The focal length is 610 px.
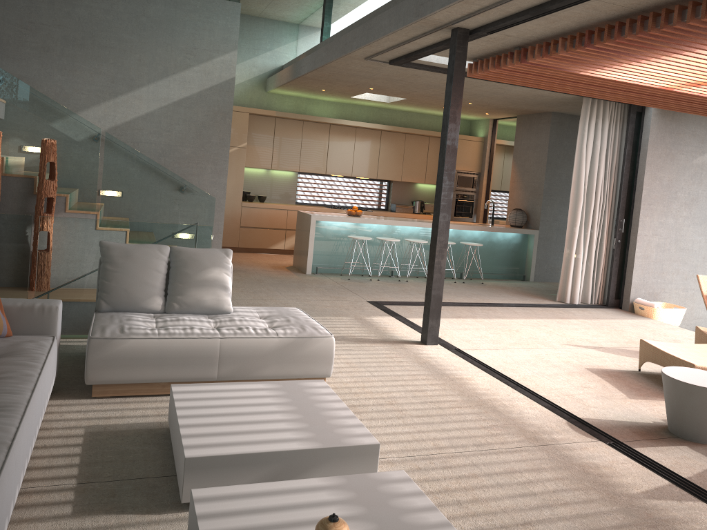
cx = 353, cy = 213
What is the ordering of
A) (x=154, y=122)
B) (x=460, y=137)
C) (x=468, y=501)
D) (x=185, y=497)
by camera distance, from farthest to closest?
(x=460, y=137), (x=154, y=122), (x=468, y=501), (x=185, y=497)

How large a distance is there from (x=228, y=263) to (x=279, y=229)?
6465 millimetres

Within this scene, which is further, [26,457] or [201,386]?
[201,386]

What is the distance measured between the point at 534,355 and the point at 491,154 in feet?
23.3

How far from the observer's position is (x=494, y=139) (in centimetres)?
1231

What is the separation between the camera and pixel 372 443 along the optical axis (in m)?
2.89

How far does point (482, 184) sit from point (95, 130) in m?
7.80

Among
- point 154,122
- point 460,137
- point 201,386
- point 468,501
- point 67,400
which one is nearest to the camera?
point 468,501

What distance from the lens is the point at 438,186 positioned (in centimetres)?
569

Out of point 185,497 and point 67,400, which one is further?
point 67,400

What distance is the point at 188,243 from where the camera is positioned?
17.0 feet

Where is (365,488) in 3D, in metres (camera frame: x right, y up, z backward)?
(0.05, -1.11, -2.46)

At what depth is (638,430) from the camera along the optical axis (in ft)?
13.5

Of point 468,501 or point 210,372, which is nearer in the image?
point 468,501

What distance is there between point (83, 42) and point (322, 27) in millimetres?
3529

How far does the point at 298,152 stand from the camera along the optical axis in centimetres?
1130

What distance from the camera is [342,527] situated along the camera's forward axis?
6.68ft

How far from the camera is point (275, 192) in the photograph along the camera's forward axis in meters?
11.6

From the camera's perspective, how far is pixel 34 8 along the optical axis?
7.64 m

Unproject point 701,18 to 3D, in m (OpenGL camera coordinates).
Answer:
(2.32, 1.31, -4.08)

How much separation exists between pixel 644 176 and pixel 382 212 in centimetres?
488

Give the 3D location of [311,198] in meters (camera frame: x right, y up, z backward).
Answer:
(-0.84, 0.30, -12.03)

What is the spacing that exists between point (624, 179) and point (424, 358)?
4.97 metres
